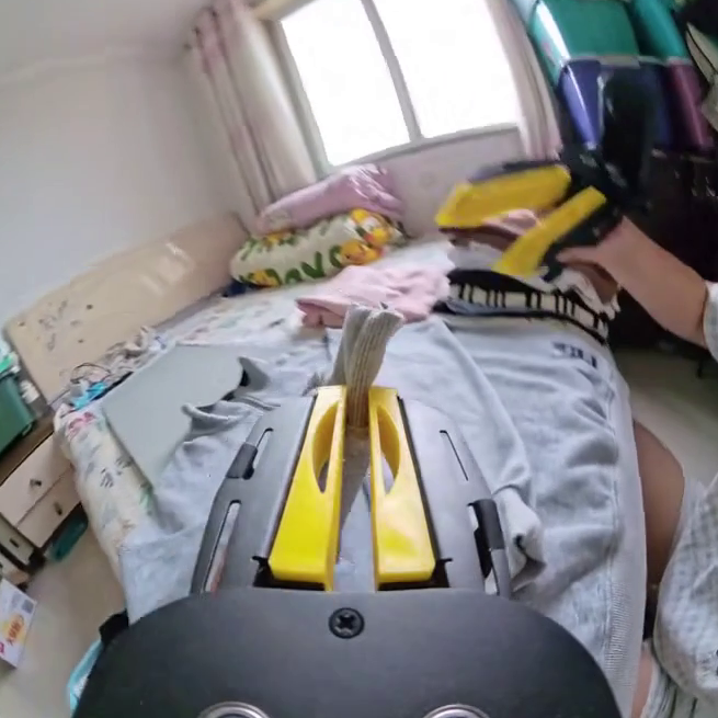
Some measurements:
<question>Let me know the depth of the spot at pixel 524,486. Tell me briefly.</question>
<answer>I'd estimate 1.2 feet.</answer>
<question>Does the spot at pixel 373,238 sit beyond the 3.8 feet mark from the camera?</question>
<answer>yes</answer>
<question>is the spot at pixel 259,310 closer than 4 feet to the camera</question>
<answer>no</answer>
<question>The spot at pixel 316,362 is how far from the camera? Tell me briefly.</question>
<answer>The depth is 3.4 feet.</answer>
<question>Can you tell if the spot at pixel 79,342 is more than 20 feet away from the camera?</question>
<answer>no</answer>
<question>camera to the spot at pixel 403,158 distance pls
Tell me briefly.</question>
<answer>I'd say 8.9 feet.</answer>
<question>What is the depth value of the spot at pixel 240,309? Tell me briefly.</question>
<answer>Roughly 8.1 feet from the viewpoint.</answer>
<question>Estimate, in the real 3D scene, the distance from the spot at pixel 373,238 to the spot at pixel 403,158. Tell me briefly.</question>
<answer>Just about 3.6 feet.</answer>
